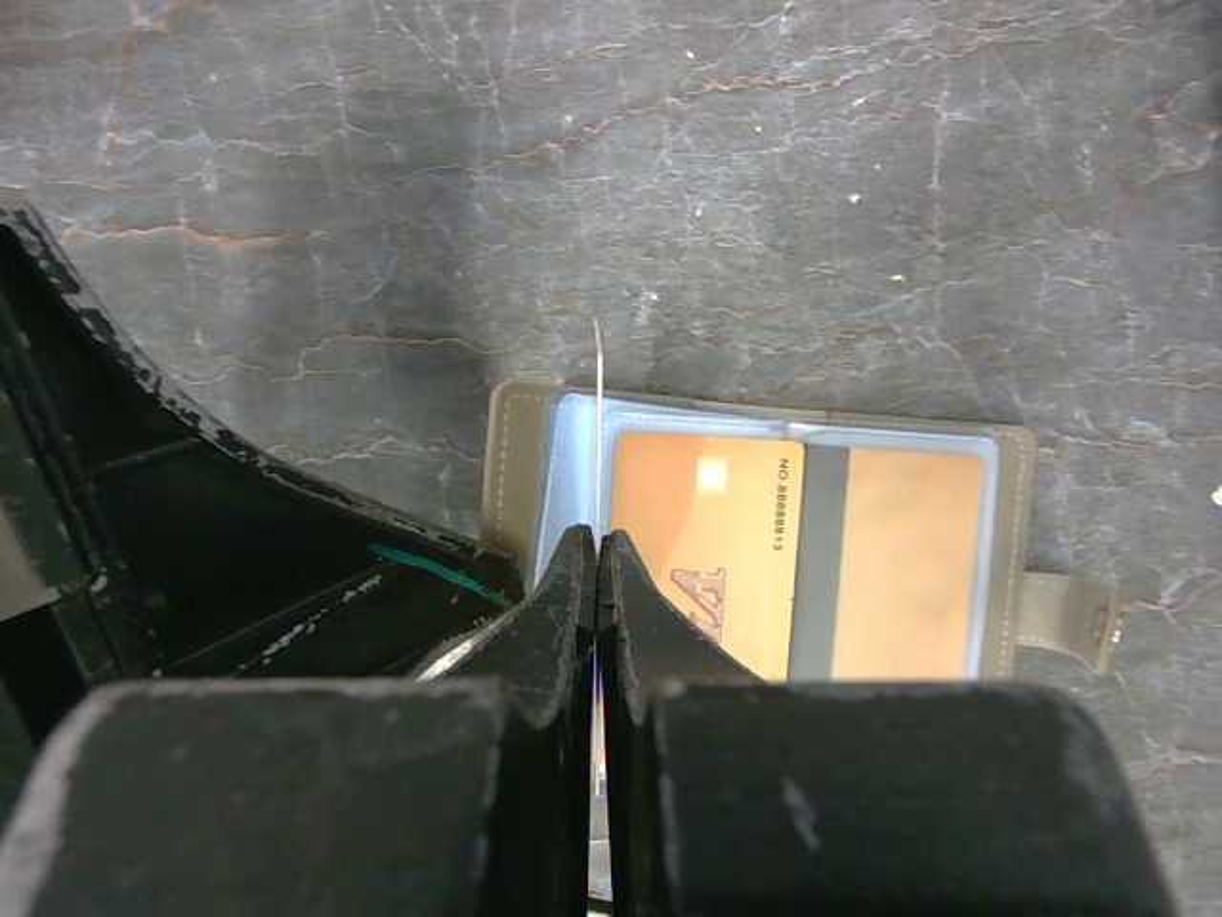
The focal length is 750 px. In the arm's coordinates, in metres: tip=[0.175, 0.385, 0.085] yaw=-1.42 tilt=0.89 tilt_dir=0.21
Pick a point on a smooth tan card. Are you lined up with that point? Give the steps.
Smooth tan card: pixel (909, 501)
Where the gripper would land if it went straight down: (617, 521)
Error right in the picture ≈ 0.083 m
Error up in the picture ≈ 0.006 m
Picture right, in the arm's axes = (cos(yaw), sin(yaw)) = (cos(-1.42), sin(-1.42)) = (0.150, -0.989)
Picture up, in the arm's axes = (-sin(yaw), cos(yaw)) = (0.989, 0.150)
Move = error right * picture right + error up * picture up = 0.083 * (0.150, -0.989) + 0.006 * (0.989, 0.150) = (0.018, -0.081) m
New position = tip + move = (0.175, 0.385) + (0.018, -0.081) = (0.193, 0.304) m
Distance to move = sqrt(0.018^2 + (-0.081)^2) = 0.083 m
Lined up (within 0.02 m)? 0.083 >= 0.02, so no
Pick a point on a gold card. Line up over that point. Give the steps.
Gold card: pixel (707, 505)
Where the gripper would land if it went straight down: (617, 521)
Error right in the picture ≈ 0.024 m
Error up in the picture ≈ 0.005 m
Picture right, in the arm's axes = (cos(yaw), sin(yaw)) = (cos(-1.42), sin(-1.42)) = (0.150, -0.989)
Picture up, in the arm's axes = (-sin(yaw), cos(yaw)) = (0.989, 0.150)
Move = error right * picture right + error up * picture up = 0.024 * (0.150, -0.989) + 0.005 * (0.989, 0.150) = (0.009, -0.023) m
New position = tip + move = (0.175, 0.385) + (0.009, -0.023) = (0.184, 0.362) m
Distance to move = sqrt(0.009^2 + (-0.023)^2) = 0.025 m
Already lined up (within 0.02 m)? 0.025 >= 0.02, so no
